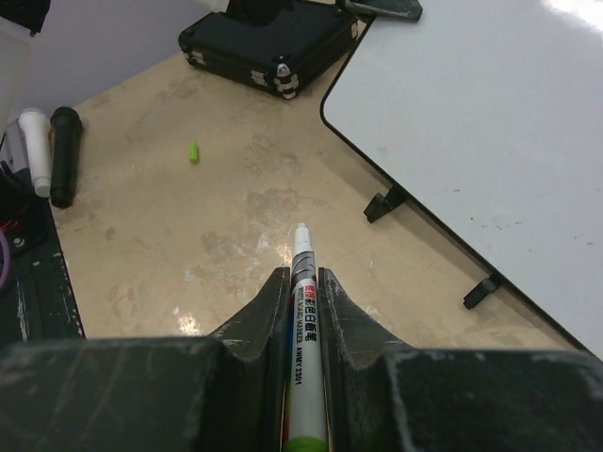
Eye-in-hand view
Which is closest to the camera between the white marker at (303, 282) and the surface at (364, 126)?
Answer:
the white marker at (303, 282)
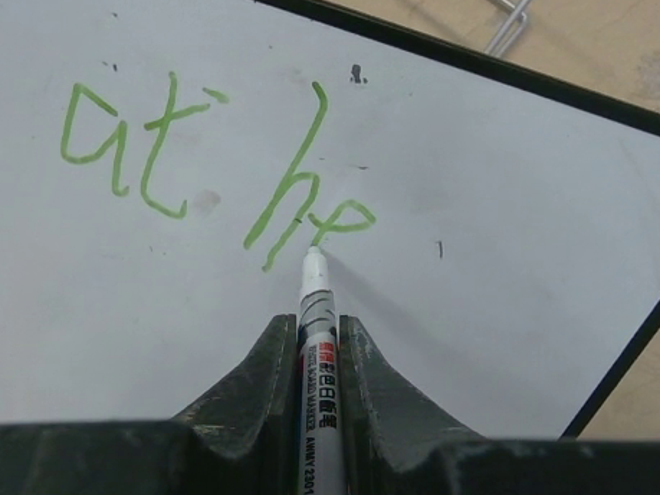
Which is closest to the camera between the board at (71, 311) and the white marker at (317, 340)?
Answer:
the white marker
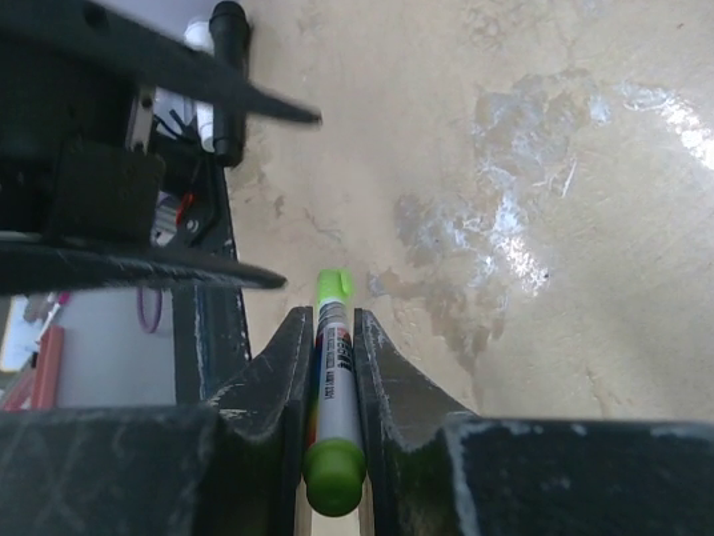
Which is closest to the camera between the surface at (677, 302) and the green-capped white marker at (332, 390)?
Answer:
the green-capped white marker at (332, 390)
